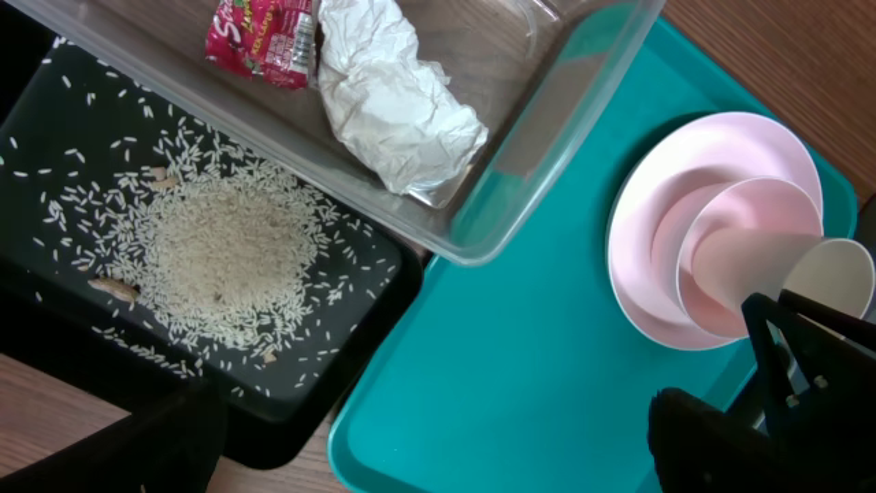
1. The white tissue — how much sideways and how much up or down to line up?
A) 21 millimetres left, 23 millimetres down
B) 21 millimetres right, 23 millimetres down
C) 21 millimetres left, 23 millimetres up
D) 21 millimetres right, 23 millimetres up
C)
2. How far must the end effector move forward until its tips are level with the teal tray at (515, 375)?
A) 95 millimetres
B) 43 millimetres
C) 206 millimetres
C)
3. Work out how much the end effector should move sideways and vertically to point at the red snack wrapper.
A) 104 millimetres right, 70 millimetres up
B) 104 millimetres right, 70 millimetres down
C) 104 millimetres left, 70 millimetres down
D) 104 millimetres left, 70 millimetres up
D)
4. For alignment with the plate at (731, 145), would you move the gripper left or right?
A) right
B) left
A)
5. On which side, left or right, of the fingers is the teal tray?
A) right
B) left
A)
6. The white tissue — how far ahead of the fingertips along the approach axis?
A) 189 millimetres
B) 272 millimetres
A)
